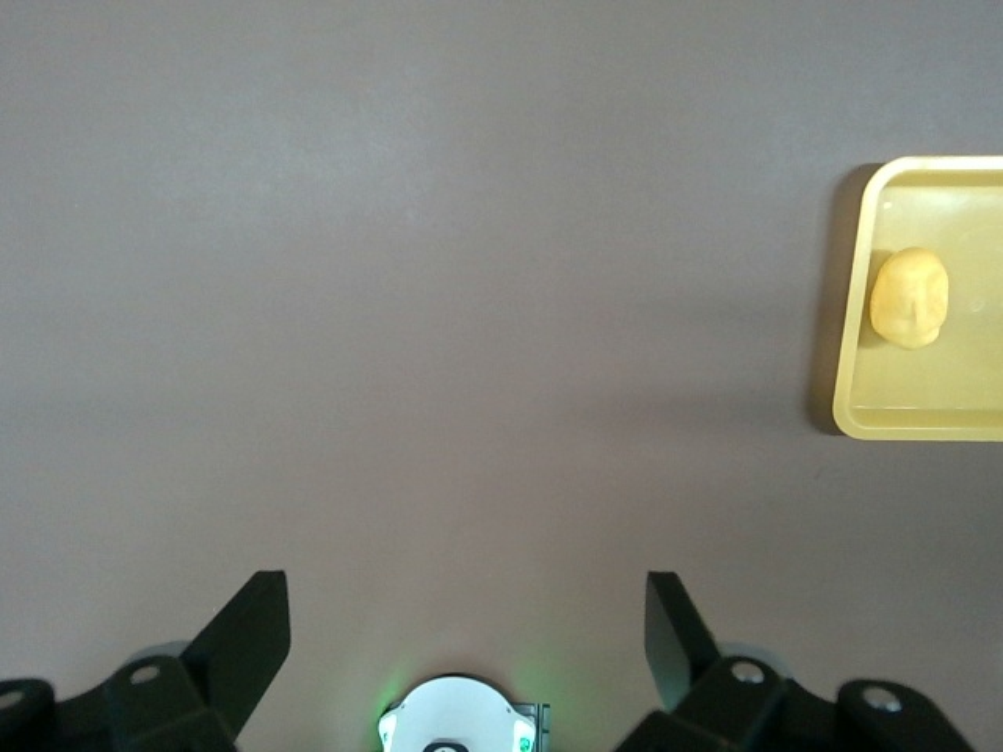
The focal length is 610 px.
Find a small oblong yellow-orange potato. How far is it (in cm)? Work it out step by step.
Pixel: (911, 285)
Opposite edges: (908, 248), (908, 348)
Apparent span = 348 - 248 = 100 px
Actual span ≈ 9.1 cm
Depth = focal length × actual span / apparent span = 610 × 9.1 / 100 = 55.5 cm
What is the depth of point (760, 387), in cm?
61.0
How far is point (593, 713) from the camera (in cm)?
71.8
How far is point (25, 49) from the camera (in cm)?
57.5
